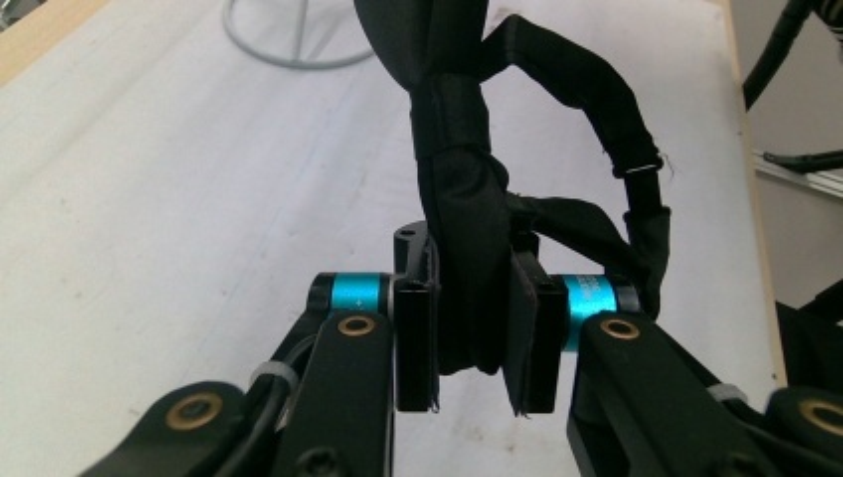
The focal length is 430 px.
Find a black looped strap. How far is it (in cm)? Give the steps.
Position in the image: (448, 114)
Opposite edges: (411, 116), (489, 111)
Span in the image = √((489 − 411)² + (116 − 111)²) = 78 px
True span ≈ 1.5 cm
Depth = focal length × true span ÷ span in the image = 430 × 1.5 ÷ 78 = 8.3 cm
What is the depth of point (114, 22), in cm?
32.2
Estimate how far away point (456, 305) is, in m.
0.085
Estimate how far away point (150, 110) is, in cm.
28.6
